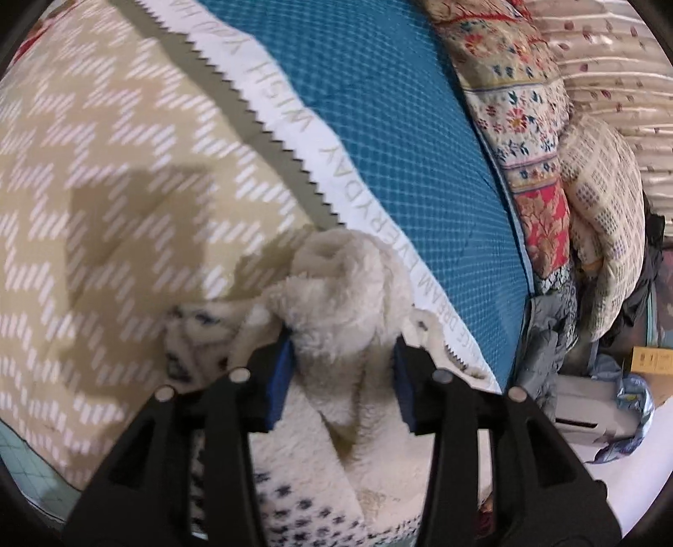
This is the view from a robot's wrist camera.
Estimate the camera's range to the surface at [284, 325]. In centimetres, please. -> 11.2 cm.
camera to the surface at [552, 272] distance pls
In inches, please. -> 17.9 in.
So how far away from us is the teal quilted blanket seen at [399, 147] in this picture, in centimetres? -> 23.0 cm.
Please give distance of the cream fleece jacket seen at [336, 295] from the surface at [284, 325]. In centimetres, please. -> 2.8 cm.
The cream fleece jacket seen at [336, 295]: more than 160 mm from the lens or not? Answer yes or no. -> No.
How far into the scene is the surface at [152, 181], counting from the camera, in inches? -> 4.3 in.
